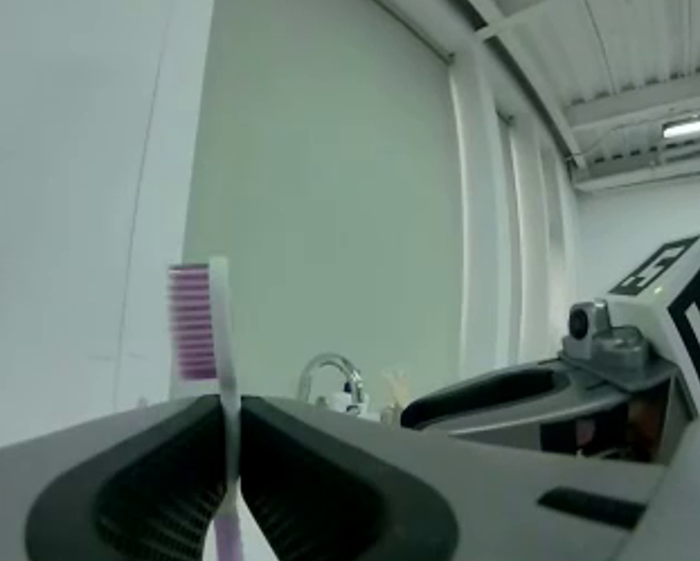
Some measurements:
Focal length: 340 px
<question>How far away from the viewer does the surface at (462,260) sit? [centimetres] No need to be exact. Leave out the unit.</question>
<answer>182</answer>
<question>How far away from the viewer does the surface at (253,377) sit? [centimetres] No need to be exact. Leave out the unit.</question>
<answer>85</answer>
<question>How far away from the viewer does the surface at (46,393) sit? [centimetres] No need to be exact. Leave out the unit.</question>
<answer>38</answer>
